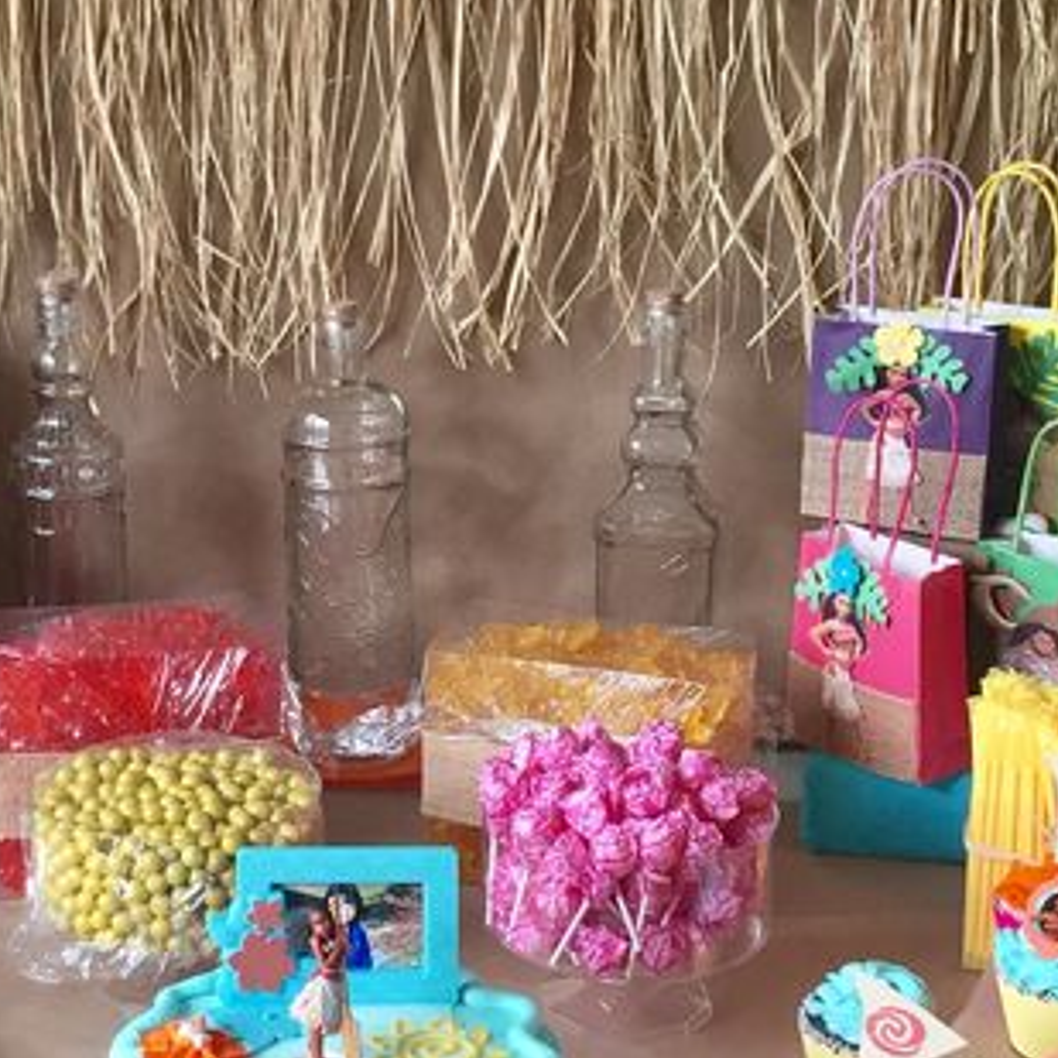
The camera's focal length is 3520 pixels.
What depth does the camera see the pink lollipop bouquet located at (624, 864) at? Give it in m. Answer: The pink lollipop bouquet located at (624, 864) has a depth from the camera of 1.82m.
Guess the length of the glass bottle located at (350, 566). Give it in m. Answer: At full length, the glass bottle located at (350, 566) measures close to 0.30m.
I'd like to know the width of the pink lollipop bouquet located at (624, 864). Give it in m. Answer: To fit around the pink lollipop bouquet located at (624, 864), the fingers should spread 0.16m.
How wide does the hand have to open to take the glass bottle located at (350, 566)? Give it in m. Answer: For the glass bottle located at (350, 566), the width is 0.08m.
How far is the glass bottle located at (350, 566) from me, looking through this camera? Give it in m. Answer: In this image, the depth of the glass bottle located at (350, 566) is roughly 2.22m.
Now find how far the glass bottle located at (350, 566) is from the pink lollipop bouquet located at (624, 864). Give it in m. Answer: The vector from the pink lollipop bouquet located at (624, 864) to the glass bottle located at (350, 566) has a length of 0.45m.
